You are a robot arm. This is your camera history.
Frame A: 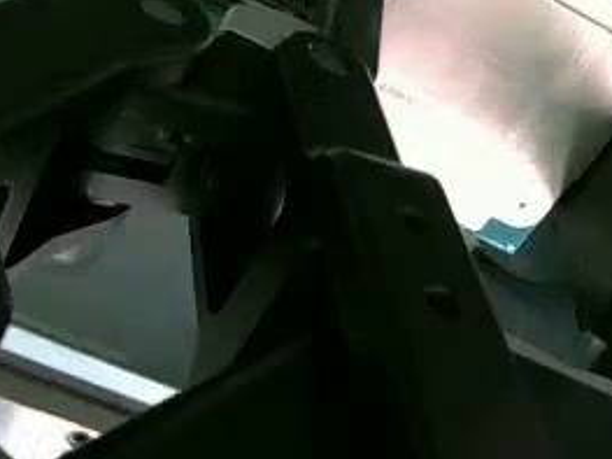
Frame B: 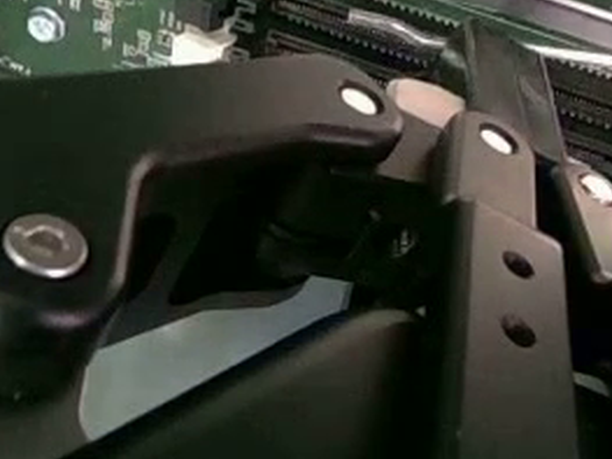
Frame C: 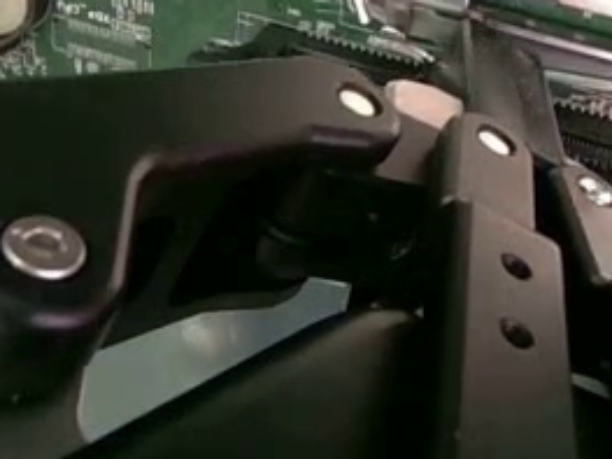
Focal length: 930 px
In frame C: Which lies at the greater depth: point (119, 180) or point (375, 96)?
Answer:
For point (119, 180) versus point (375, 96), the deeper object is point (375, 96).
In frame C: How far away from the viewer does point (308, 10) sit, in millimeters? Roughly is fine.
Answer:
From where the picture was taken, point (308, 10) is about 167 millimeters away.
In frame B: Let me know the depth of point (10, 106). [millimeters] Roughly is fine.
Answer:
Point (10, 106) is at a depth of 87 millimeters.
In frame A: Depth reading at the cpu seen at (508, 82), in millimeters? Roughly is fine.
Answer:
From the lens, the cpu seen at (508, 82) is about 140 millimeters away.
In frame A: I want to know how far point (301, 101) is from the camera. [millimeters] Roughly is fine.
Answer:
The picture puts point (301, 101) at a depth of 101 millimeters.
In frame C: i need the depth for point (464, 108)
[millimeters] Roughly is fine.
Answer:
The estimated depth of point (464, 108) from the camera is 126 millimeters.
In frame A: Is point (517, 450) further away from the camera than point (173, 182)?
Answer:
no
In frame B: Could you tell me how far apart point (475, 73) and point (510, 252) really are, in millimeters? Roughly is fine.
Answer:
The estimated distance from point (510, 252) to point (475, 73) is 47 millimeters.
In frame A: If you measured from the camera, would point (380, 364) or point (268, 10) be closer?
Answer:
In the comparison between point (380, 364) and point (268, 10), the closer to the camera is point (380, 364).
